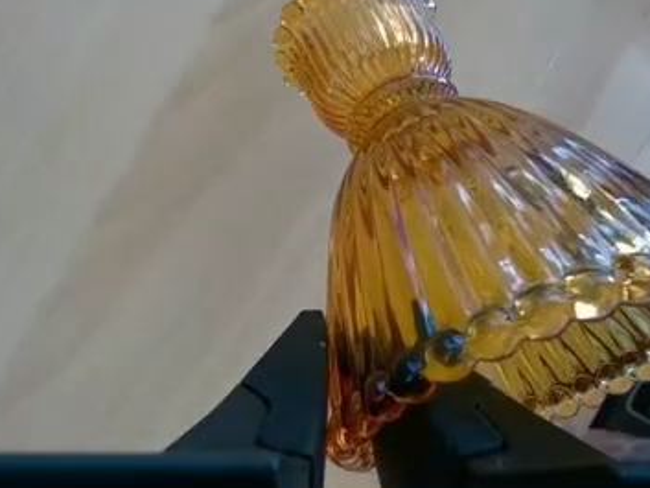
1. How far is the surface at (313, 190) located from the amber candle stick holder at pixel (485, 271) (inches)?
5.1
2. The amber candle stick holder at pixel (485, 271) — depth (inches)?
3.1
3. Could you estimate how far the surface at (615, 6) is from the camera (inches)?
17.3
